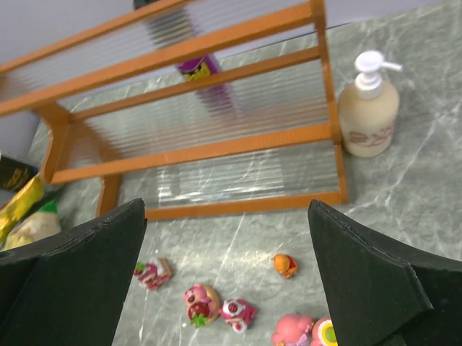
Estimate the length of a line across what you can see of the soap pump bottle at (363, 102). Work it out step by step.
Real size ≈ 7.5 cm
Edges: (339, 97), (397, 110)
Apparent size = √((397 - 339)² + (110 - 97)²) = 59 px
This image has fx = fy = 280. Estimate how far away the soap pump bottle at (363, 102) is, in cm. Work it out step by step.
Distance from the camera = focal length × real size / apparent size = 280 × 7.5 / 59 = 35.6 cm
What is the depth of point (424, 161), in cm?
43.0
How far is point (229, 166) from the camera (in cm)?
55.4
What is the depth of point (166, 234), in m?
0.550
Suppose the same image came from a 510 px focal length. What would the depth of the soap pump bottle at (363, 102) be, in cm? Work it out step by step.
Distance from the camera = focal length × real size / apparent size = 510 × 7.5 / 59 = 64.8 cm
